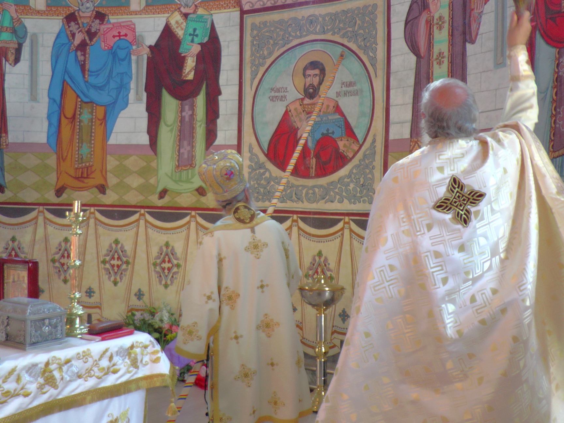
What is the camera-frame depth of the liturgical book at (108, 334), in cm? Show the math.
Edges: (82, 338), (134, 330)
Physical size across the line of sight ≈ 21.9 cm
Apparent size = √((134 − 82)² + (338 − 330)²) = 53 px
Focal length ≈ 600 px
Distance = focal length × physical size / apparent size = 600 × 21.9 / 53 = 247.9 cm
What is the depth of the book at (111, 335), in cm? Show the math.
Edges: (81, 338), (134, 330)
Physical size across the line of sight ≈ 22.2 cm
Apparent size = √((134 − 81)² + (338 − 330)²) = 54 px
Distance = focal length × physical size / apparent size = 600 × 22.2 / 54 = 246.7 cm
